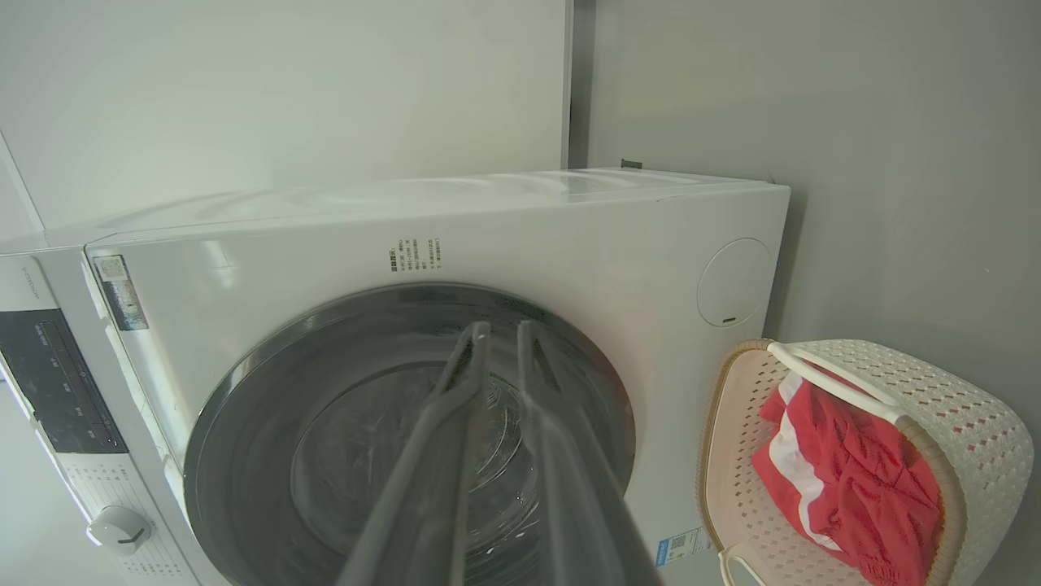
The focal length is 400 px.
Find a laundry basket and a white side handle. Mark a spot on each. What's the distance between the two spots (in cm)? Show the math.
Laundry basket: at (963, 428), depth ≈ 26.2 cm
White side handle: at (876, 401), depth ≈ 26.8 cm
Gap across the image ≈ 6.4 cm
Depth gap = 26.8 − 26.2 = 0.6 cm
Straight-line distance = √(gap across the image² + depth gap²) = √(6.4² + 0.6²) = 6.4 cm
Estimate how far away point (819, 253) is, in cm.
46.5
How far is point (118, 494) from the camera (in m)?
0.429
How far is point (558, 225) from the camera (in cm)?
40.1
